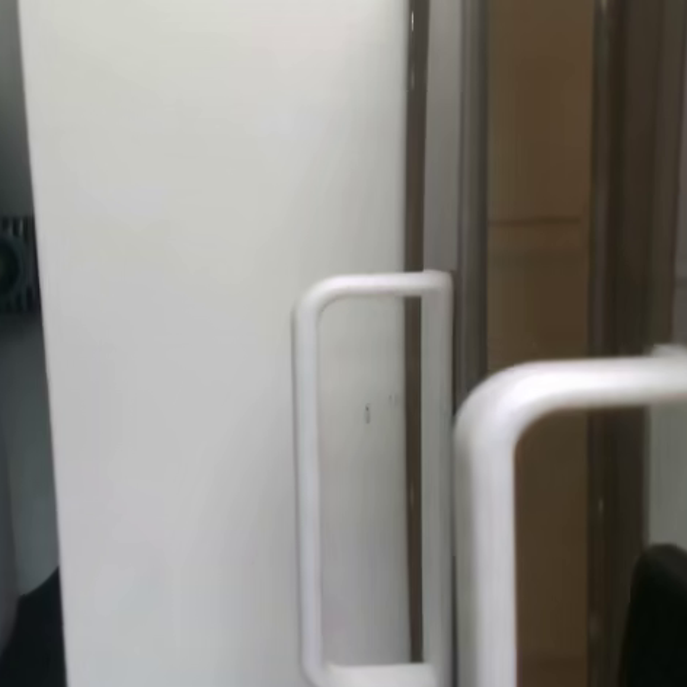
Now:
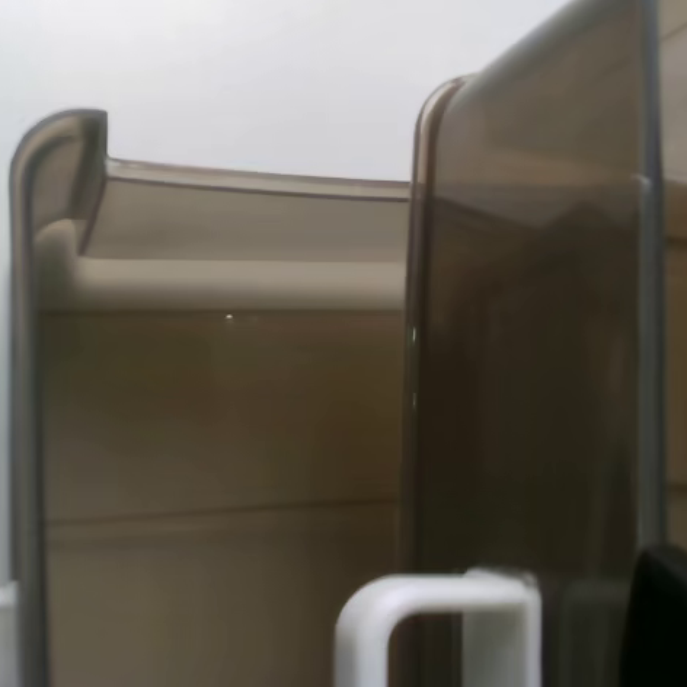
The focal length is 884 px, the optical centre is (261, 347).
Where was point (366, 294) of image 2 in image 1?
out of view
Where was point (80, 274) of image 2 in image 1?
out of view
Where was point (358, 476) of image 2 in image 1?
out of view
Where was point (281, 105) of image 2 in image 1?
out of view
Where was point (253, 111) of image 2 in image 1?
out of view
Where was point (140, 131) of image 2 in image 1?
out of view
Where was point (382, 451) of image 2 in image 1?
out of view
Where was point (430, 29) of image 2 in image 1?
out of view
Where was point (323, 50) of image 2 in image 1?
out of view
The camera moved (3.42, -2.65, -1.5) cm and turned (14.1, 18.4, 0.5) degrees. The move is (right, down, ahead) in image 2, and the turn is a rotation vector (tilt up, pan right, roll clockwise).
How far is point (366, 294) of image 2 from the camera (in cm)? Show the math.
In image 1: out of view, so can't triangulate
Depth by eye ≈ 31.9 cm
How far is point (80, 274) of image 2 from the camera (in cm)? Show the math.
In image 1: out of view, so can't triangulate
Depth by eye ≈ 28.8 cm
